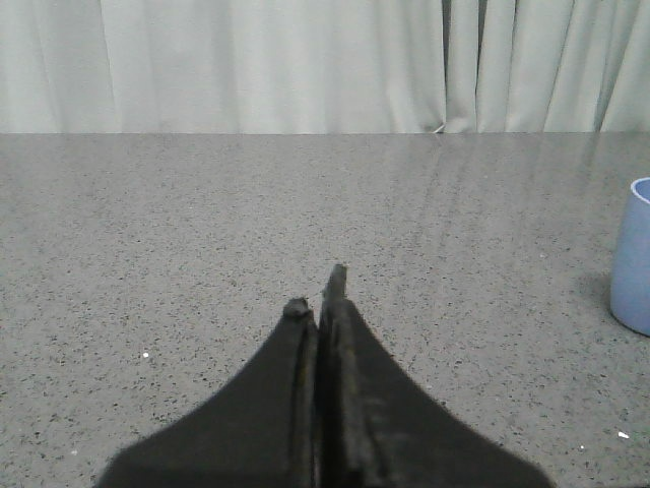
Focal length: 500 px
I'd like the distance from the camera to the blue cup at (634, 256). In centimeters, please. ~36.5 centimeters.
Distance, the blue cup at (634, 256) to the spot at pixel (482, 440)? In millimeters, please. ~362 millimeters.
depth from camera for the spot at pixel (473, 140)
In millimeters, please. ~811 millimeters.
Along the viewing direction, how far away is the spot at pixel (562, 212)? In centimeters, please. ~57.7 centimeters.
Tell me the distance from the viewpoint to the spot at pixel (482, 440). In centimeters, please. ~6.6 centimeters.
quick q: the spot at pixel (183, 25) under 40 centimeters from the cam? No.
